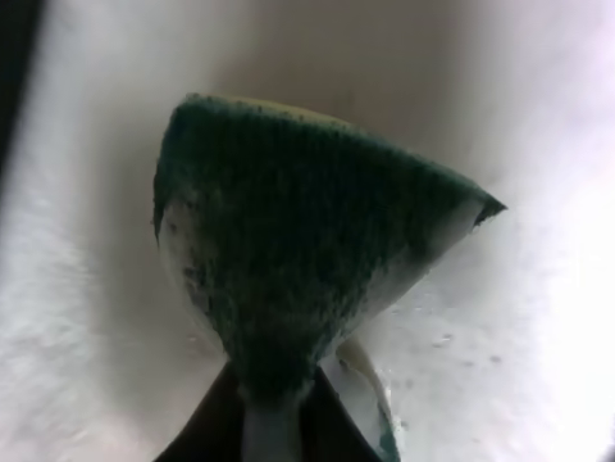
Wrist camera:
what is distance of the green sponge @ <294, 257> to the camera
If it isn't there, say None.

Depth: 7.4 centimeters.

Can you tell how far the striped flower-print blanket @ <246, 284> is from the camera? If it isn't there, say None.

None

